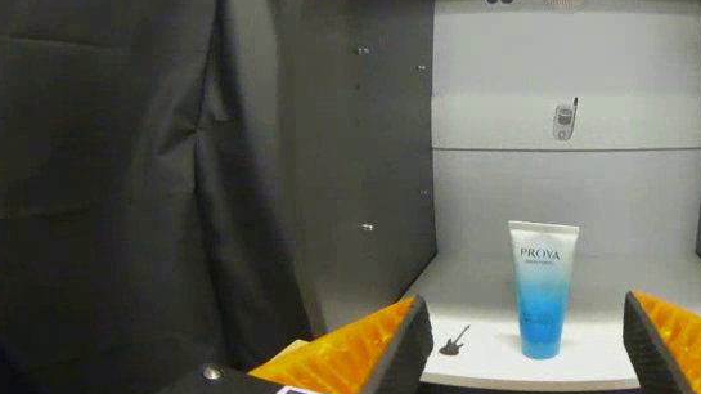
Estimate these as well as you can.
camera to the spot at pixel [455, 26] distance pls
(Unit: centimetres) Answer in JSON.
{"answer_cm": 46.6}
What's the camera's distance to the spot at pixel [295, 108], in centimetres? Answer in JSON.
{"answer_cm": 25.2}
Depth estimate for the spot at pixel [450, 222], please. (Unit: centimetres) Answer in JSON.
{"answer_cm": 51.8}
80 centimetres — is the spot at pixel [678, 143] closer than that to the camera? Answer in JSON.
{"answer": true}
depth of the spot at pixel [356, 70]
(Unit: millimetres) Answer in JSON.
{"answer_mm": 317}
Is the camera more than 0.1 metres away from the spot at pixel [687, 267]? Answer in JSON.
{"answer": true}
